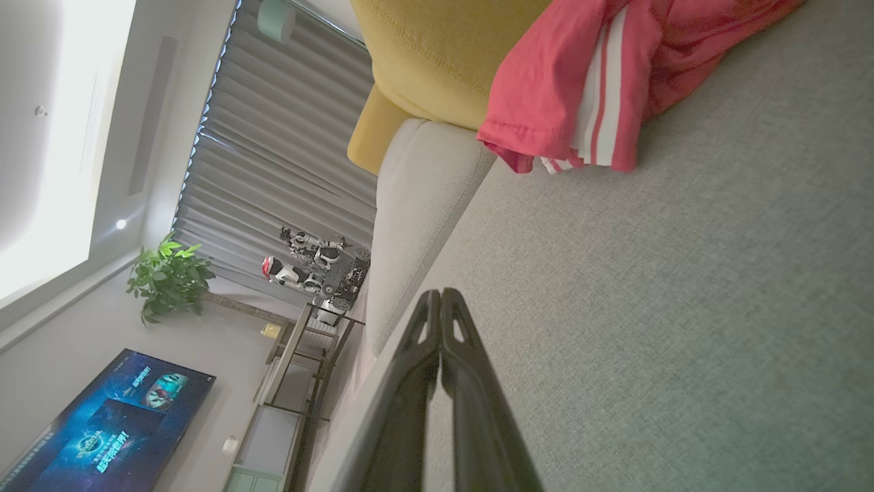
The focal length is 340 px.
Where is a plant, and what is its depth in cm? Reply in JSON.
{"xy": [167, 277], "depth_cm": 307.4}
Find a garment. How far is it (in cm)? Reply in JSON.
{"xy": [587, 76], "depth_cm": 19.2}
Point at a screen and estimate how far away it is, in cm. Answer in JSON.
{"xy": [102, 424], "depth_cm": 212.1}
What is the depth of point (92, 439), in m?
2.022
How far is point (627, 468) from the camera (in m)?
0.143
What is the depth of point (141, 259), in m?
3.071
